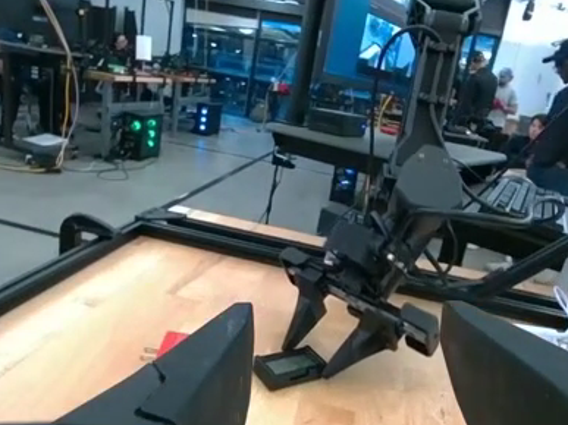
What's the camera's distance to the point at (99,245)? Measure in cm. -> 62.4 cm.
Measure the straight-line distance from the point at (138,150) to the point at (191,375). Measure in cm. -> Estimated: 504.2 cm.
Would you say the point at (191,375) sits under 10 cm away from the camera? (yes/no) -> Yes
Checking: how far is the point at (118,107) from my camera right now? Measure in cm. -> The camera is 464.0 cm from the point at (118,107).
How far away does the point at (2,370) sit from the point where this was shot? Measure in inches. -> 15.2 in, roughly.
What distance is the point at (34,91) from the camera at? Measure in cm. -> I'd say 426.9 cm.
